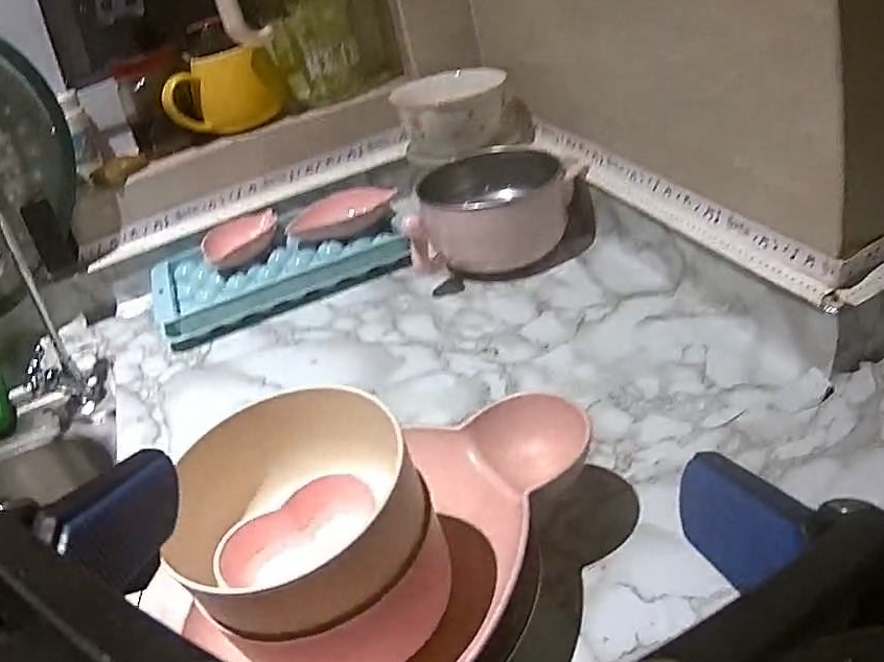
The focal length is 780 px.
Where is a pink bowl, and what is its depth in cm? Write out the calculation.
Pixel: (346, 213)
Opposite edges: (287, 227), (389, 204)
Apparent size = √((389 − 287)² + (227 − 204)²) = 105 px
Actual size ≈ 9.8 cm
Distance = focal length × actual size / apparent size = 780 × 9.8 / 105 = 72.8 cm
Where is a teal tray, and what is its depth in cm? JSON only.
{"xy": [195, 303], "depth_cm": 67.2}
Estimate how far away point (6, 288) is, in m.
0.685
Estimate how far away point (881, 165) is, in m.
0.399
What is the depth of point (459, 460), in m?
0.389
